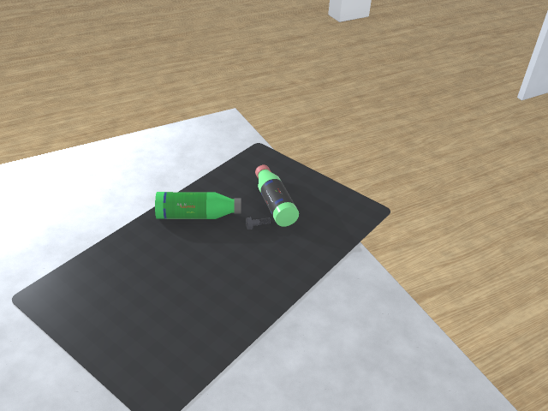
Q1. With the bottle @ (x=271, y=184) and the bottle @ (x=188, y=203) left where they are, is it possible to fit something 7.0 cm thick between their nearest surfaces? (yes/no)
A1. no

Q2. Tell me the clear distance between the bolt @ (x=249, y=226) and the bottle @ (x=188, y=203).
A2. 1.5 cm

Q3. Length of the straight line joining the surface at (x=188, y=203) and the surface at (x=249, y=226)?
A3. 12.1 cm

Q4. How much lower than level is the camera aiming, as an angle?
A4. 40 deg

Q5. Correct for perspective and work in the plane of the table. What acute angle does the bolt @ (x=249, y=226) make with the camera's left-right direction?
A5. 15 deg

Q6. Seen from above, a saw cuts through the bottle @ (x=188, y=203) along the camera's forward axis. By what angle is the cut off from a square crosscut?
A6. 2 deg

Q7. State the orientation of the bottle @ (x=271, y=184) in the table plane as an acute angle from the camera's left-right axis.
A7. 71 deg

